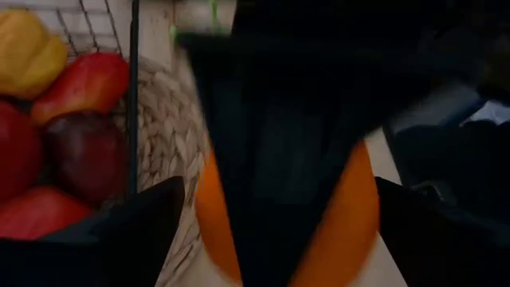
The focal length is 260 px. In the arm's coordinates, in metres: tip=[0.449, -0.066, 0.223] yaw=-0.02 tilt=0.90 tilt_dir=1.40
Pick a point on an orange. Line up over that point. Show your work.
Orange: at (351, 231)
Where the gripper would land: (280, 191)
Offset right in the picture ≈ 0.011 m
Offset up in the picture ≈ -0.024 m
Picture right, in the arm's axes = (cos(yaw), sin(yaw)) = (cos(-0.02), sin(-0.02)) = (1.000, -0.020)
Picture up, in the arm's axes = (-sin(yaw), cos(yaw)) = (0.020, 1.000)
Move = offset right * picture right + offset up * picture up = 0.011 * (1.000, -0.020) + (-0.024) * (0.020, 1.000) = (0.011, -0.024) m
Target = tip + move = (0.449, -0.066) + (0.011, -0.024) = (0.460, -0.090) m
Length of the move = sqrt(0.011^2 + (-0.024)^2) = 0.026 m
Lined up before the move (within 0.02 m)? 0.026 >= 0.02, so no
